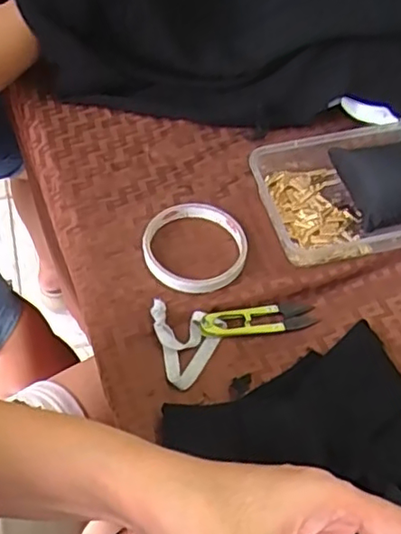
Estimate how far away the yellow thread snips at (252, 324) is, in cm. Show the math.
Edge pixels: (198, 326), (311, 316)
Real span ~ 9.1 cm
Span in the image = sqrt((311 - 198)**2 + (326 - 316)**2) = 113 px
Focal length ~ 600 px
Distance = focal length * real span / span in the image = 600 * 9.1 / 113 = 48.3 cm
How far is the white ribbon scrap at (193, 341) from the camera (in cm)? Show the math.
Edge pixels: (159, 298), (183, 391)
Real span ~ 7.3 cm
Span in the image = sqrt((183 - 159)**2 + (391 - 298)**2) = 96 px
Distance = focal length * real span / span in the image = 600 * 7.3 / 96 = 45.6 cm
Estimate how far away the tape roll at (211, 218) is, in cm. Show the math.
Edge pixels: (141, 249), (248, 249)
Real span ~ 8.8 cm
Span in the image = 248 - 141 = 107 px
Distance = focal length * real span / span in the image = 600 * 8.8 / 107 = 49.3 cm
